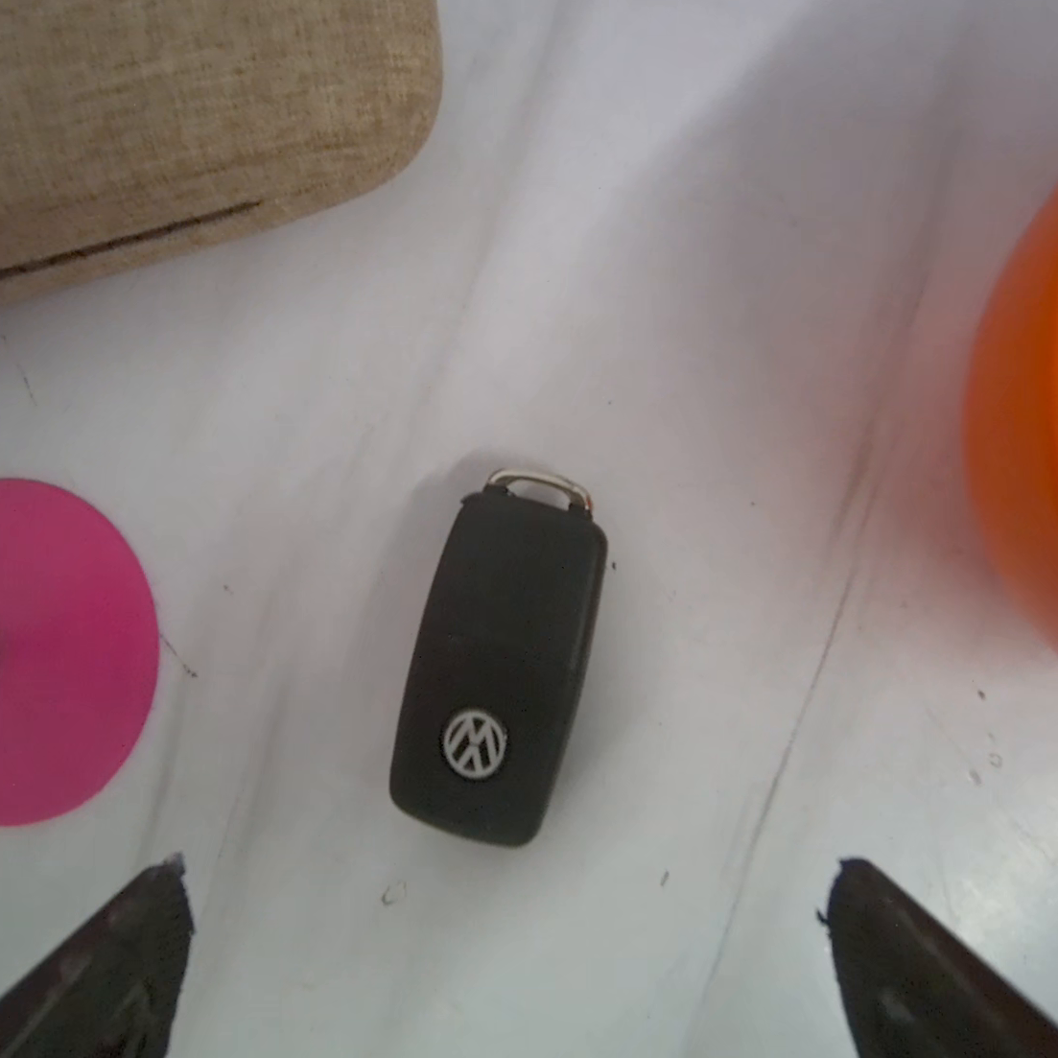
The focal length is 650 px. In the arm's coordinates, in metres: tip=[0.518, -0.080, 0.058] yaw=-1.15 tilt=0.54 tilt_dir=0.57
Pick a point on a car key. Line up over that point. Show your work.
Car key: pixel (500, 663)
Spot straight below the gripper: (502, 817)
Error right in the picture ≈ 0.000 m
Error up in the picture ≈ 0.026 m
Picture right, in the arm's axes = (cos(yaw), sin(yaw)) = (cos(-1.15), sin(-1.15)) = (0.408, -0.913)
Picture up, in the arm's axes = (-sin(yaw), cos(yaw)) = (0.913, 0.408)
Move = error right · picture right + error up · picture up = 0.000 · (0.408, -0.913) + 0.026 · (0.913, 0.408) = (0.024, 0.011) m
New position = tip + move = (0.518, -0.080) + (0.024, 0.011) = (0.542, -0.069) m
Distance to move = √(0.024² + 0.011²) = 0.026 m
Lined up to begin with (within 0.02 m)? 0.026 ≥ 0.02, so no
